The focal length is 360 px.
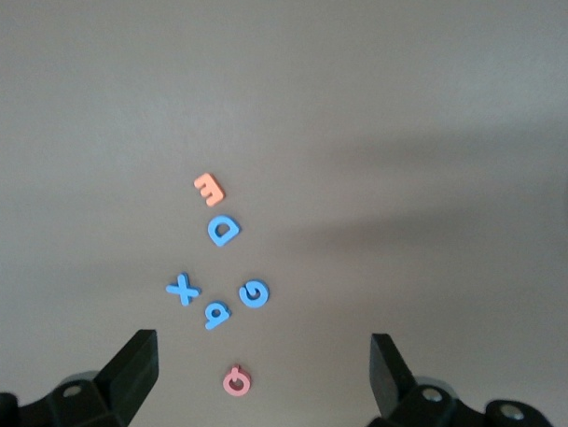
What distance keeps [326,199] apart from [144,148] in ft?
0.68

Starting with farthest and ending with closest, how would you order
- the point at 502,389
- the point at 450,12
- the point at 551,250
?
the point at 502,389
the point at 551,250
the point at 450,12

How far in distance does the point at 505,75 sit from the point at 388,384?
0.36 metres

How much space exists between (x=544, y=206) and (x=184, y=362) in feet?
1.48

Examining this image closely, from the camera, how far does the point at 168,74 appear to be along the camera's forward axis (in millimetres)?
377

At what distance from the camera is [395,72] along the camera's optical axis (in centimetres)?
36.4

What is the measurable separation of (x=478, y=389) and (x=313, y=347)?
0.21 metres

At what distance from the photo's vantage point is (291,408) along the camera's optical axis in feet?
1.47

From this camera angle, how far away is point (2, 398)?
101 millimetres

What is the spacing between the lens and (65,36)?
375 mm

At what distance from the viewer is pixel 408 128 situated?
37.4cm

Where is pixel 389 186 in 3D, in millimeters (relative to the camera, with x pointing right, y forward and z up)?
(113, 387, 29)

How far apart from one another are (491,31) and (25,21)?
473mm

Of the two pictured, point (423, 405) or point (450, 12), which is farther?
point (450, 12)

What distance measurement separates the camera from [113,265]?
423 mm

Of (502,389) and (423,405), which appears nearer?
(423,405)

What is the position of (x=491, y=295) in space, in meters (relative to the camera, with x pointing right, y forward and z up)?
(0.236, 0.405, -0.093)

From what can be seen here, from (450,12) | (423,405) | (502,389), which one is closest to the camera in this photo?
(423,405)

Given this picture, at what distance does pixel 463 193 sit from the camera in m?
0.38

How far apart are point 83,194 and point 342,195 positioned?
0.29 meters

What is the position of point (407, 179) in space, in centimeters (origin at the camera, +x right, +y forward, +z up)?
(13.1, 38.4, 3.6)

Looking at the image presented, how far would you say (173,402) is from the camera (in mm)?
457

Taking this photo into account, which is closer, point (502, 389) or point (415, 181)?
point (415, 181)
